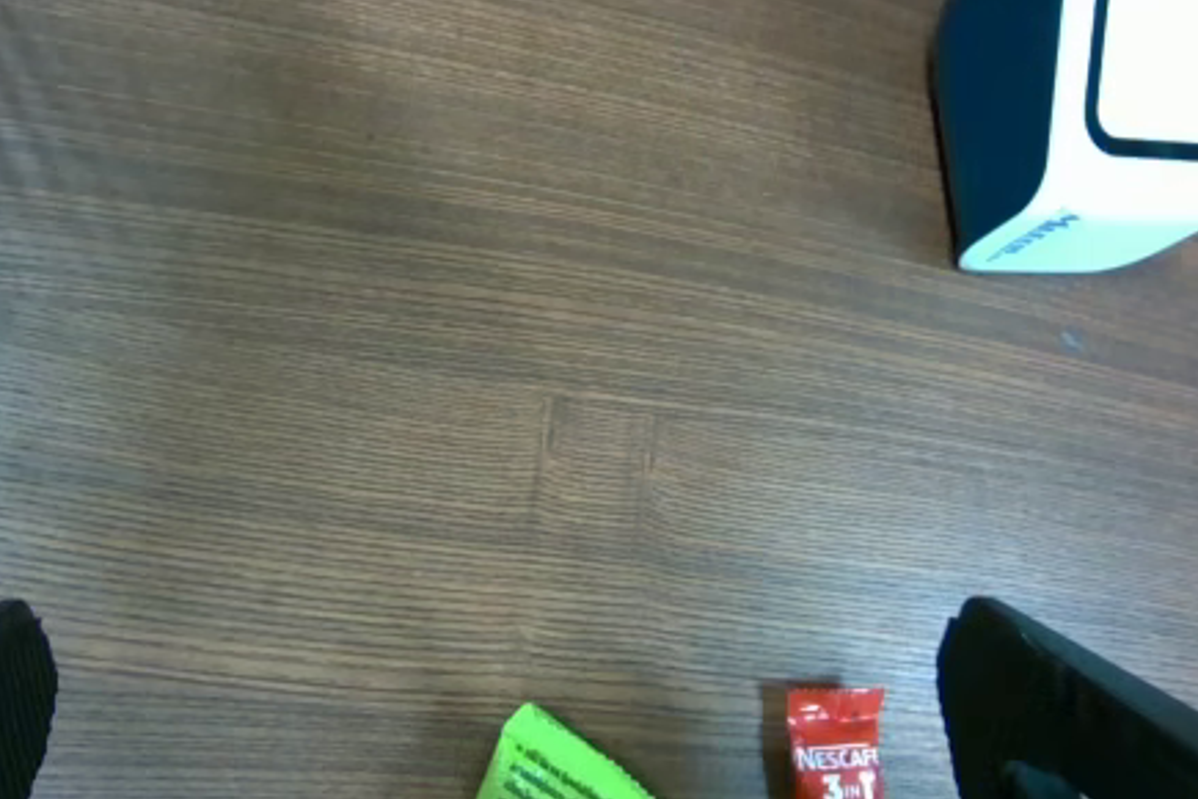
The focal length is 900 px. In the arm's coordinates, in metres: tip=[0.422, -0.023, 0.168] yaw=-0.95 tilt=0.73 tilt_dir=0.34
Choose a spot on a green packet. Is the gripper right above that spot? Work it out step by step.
Green packet: pixel (549, 786)
Spot straight below the gripper: (349, 586)
Error right in the picture ≈ 0.060 m
Error up in the picture ≈ -0.057 m
Picture right, in the arm's axes = (cos(yaw), sin(yaw)) = (cos(-0.95), sin(-0.95)) = (0.582, -0.813)
Picture up, in the arm's axes = (-sin(yaw), cos(yaw)) = (0.813, 0.582)
Move = error right * picture right + error up * picture up = 0.060 * (0.582, -0.813) + (-0.057) * (0.813, 0.582) = (-0.011, -0.082) m
Target = tip + move = (0.422, -0.023) + (-0.011, -0.082) = (0.411, -0.105) m
Length of the move = sqrt((-0.011)^2 + (-0.082)^2) = 0.083 m
Lined up (within 0.02 m)? 0.083 >= 0.02, so no
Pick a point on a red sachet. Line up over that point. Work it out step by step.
Red sachet: pixel (833, 714)
Spot straight below the gripper: (349, 586)
Error right in the picture ≈ 0.157 m
Error up in the picture ≈ -0.040 m
Picture right, in the arm's axes = (cos(yaw), sin(yaw)) = (cos(-0.95), sin(-0.95)) = (0.582, -0.813)
Picture up, in the arm's axes = (-sin(yaw), cos(yaw)) = (0.813, 0.582)
Move = error right * picture right + error up * picture up = 0.157 * (0.582, -0.813) + (-0.040) * (0.813, 0.582) = (0.059, -0.151) m
Target = tip + move = (0.422, -0.023) + (0.059, -0.151) = (0.481, -0.174) m
Length of the move = sqrt(0.059^2 + (-0.151)^2) = 0.162 m
Lined up to begin with (within 0.02 m)? 0.162 >= 0.02, so no
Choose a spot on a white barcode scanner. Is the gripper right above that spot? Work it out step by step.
White barcode scanner: pixel (1100, 39)
Spot straight below the gripper: (349, 586)
Error right in the picture ≈ 0.228 m
Error up in the picture ≈ 0.175 m
Picture right, in the arm's axes = (cos(yaw), sin(yaw)) = (cos(-0.95), sin(-0.95)) = (0.582, -0.813)
Picture up, in the arm's axes = (-sin(yaw), cos(yaw)) = (0.813, 0.582)
Move = error right * picture right + error up * picture up = 0.228 * (0.582, -0.813) + 0.175 * (0.813, 0.582) = (0.275, -0.084) m
Target = tip + move = (0.422, -0.023) + (0.275, -0.084) = (0.697, -0.107) m
Length of the move = sqrt(0.275^2 + (-0.084)^2) = 0.288 m
Lined up (within 0.02 m)? 0.288 >= 0.02, so no
